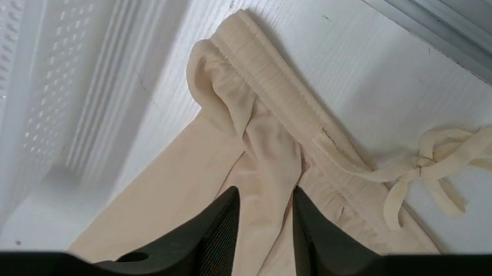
**Still short of the pale drawstring near (481, 150) after the jaws advance 100 millimeters straight ahead? Write 1 for yes and 0 for no.**
0

**Is the pale drawstring near (481, 150) left or right of the robot hand?**
right

**Along the approach vector, what's the offset from the TCP to the thin fabric near (259, 137), in millimeters?**
95 millimeters

**How far should the hand move laterally to line up with the thin fabric near (259, 137), in millimeters?**
left 9 millimeters

